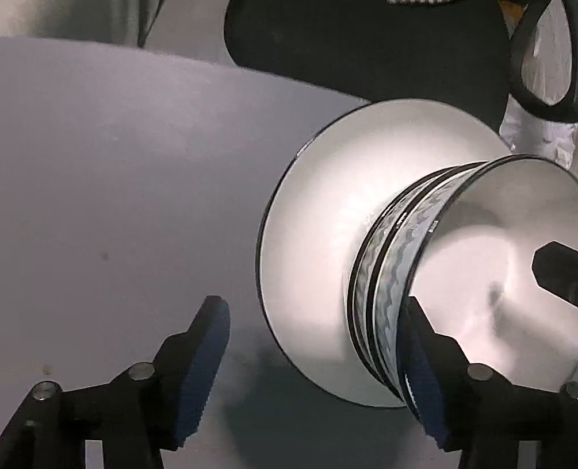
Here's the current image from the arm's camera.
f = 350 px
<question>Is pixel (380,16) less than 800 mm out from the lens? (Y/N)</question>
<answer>Y</answer>
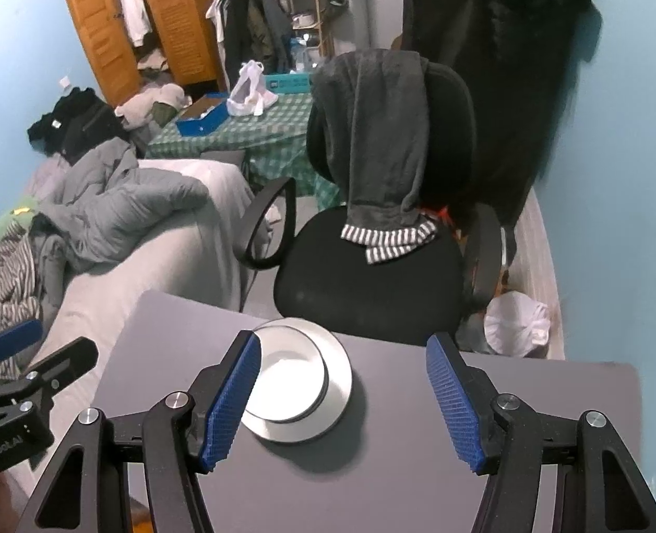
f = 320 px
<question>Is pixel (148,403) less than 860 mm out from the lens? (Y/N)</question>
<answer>Y</answer>
